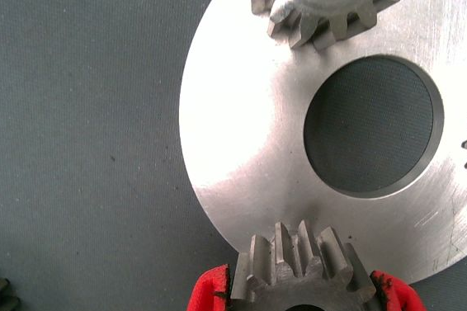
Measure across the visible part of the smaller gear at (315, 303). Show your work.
True size ≈ 3.7 cm
Edge pixels: (233, 309), (375, 300)
Size in pixels = √((375 − 233)² + (309 − 300)²) = 142 px
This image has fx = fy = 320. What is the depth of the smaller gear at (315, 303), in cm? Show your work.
Depth = focal length × true size ÷ size in pixels = 320 × 3.7 ÷ 142 = 8.3 cm
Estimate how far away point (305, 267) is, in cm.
7.8
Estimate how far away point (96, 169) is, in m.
0.126
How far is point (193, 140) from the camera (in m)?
0.116
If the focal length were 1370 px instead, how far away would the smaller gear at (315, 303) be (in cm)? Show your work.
Depth = focal length × true size ÷ size in pixels = 1370 × 3.7 ÷ 142 = 35.7 cm
